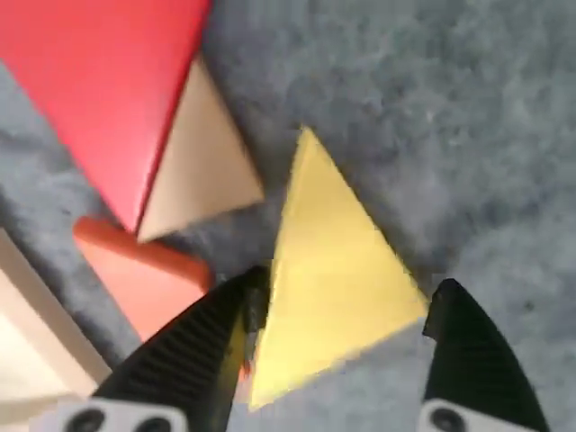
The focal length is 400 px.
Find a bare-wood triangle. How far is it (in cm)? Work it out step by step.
Pixel: (193, 166)
Edge pixels: (166, 146), (257, 175)
Apparent size = sqrt((257 - 166)^2 + (175 - 146)^2) = 96 px
Real size: about 2.1 cm
Distance from the camera = focal length * real size / apparent size = 400 * 2.1 / 96 = 8.8 cm
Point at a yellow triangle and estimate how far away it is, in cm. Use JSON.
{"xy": [333, 271], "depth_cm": 11.0}
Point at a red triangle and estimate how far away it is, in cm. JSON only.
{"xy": [100, 80], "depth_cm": 8.1}
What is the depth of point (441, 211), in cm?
11.0
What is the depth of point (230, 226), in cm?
11.2
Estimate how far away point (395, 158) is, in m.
0.101
